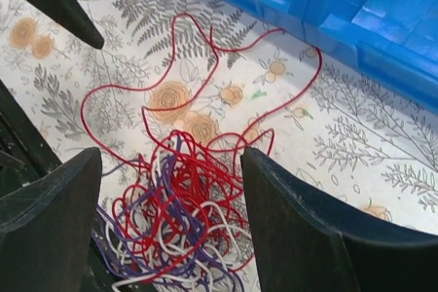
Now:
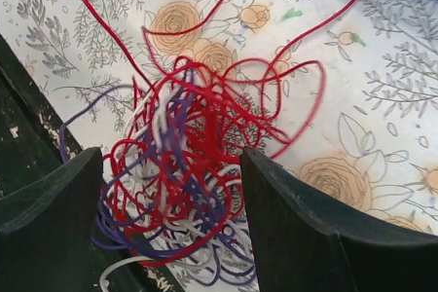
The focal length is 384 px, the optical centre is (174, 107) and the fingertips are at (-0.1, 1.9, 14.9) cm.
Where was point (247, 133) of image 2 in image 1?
[225, 189]
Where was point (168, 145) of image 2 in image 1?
[162, 183]
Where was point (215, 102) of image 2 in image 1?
[200, 163]
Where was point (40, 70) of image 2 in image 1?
[53, 134]
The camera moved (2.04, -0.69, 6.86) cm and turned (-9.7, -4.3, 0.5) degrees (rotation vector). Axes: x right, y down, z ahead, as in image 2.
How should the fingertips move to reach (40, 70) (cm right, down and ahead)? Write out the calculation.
Match in image 1: (53, 134)
Lens distortion: small
With the camera's turn undone = (53, 134) rotated by (9.7, 4.3, -0.5) degrees = (84, 70)
Disparity in x = 84 − 40 = 44 px
Pixels from centre = 84 − 174 = -90 px
Depth = (focal length × move right − pixels from centre × move ahead) / disparity = (384 × 2.04 − (-90) × 6.86) / 44 = (783.36 − (-617.4)) / 44 = 1400.76 / 44 = 31.8 cm
Right of the camera = (x − centre x) × depth / focal length = (40 − 174) × 31.8 / 384 = -11.1 cm
Down from the camera = (y − centre y) × depth / focal length = (70 − 107) × 31.8 / 384 = -3.1 cm
From the fingertips = (right, down, depth) − fingertips = (-11.1, -3.1, 31.8) − (-0.1, 1.9, 14.9) = (-11.0, -5.0, 16.9) cm
If I closed now, would that point be between the fingertips? no
